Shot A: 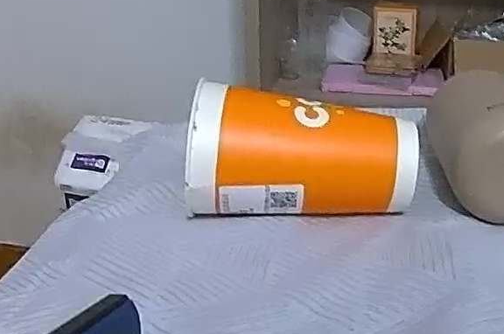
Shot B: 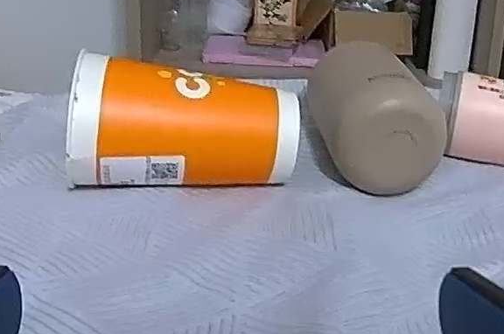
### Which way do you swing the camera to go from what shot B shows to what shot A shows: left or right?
left

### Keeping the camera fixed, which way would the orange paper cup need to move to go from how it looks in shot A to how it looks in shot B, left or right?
left

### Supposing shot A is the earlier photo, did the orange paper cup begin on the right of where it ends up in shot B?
yes

